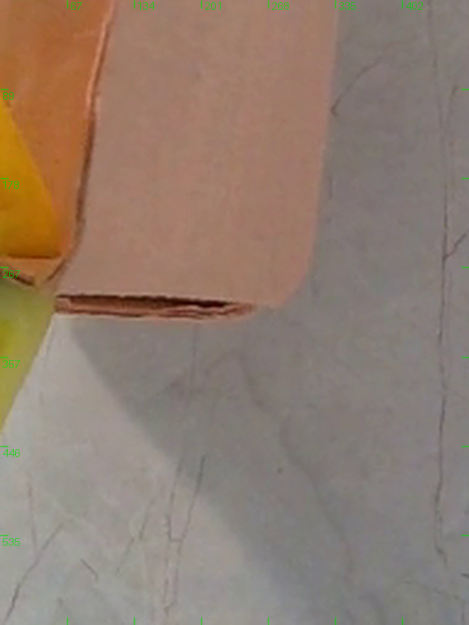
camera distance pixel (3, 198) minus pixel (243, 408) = -116 mm.
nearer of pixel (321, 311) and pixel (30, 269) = Pixel (30, 269).
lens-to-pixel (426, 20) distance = 203 mm.
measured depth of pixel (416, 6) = 204 mm.
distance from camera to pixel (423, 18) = 204 mm.
